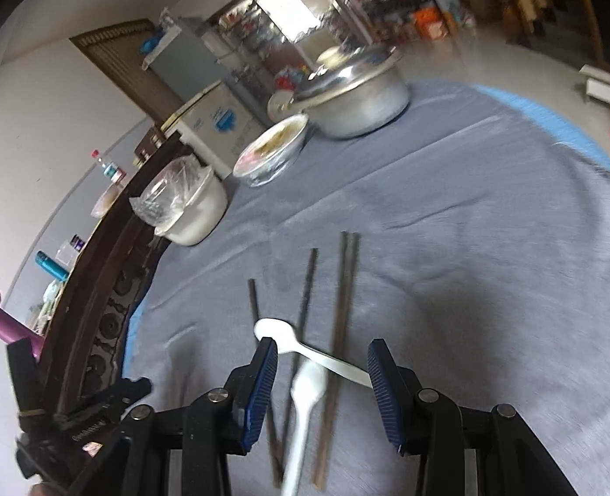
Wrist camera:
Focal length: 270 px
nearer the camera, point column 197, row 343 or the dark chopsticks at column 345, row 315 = dark chopsticks at column 345, row 315
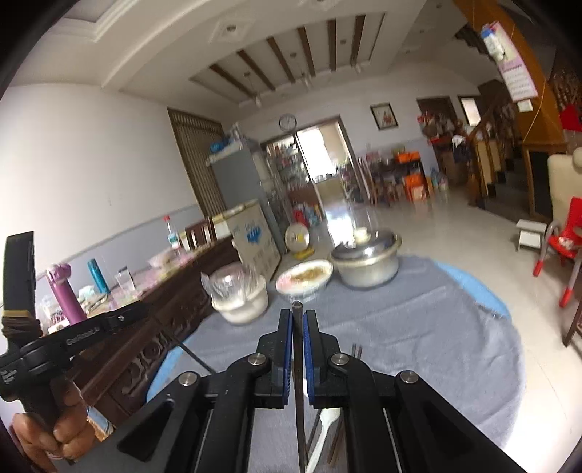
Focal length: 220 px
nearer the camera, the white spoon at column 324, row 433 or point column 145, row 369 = white spoon at column 324, row 433
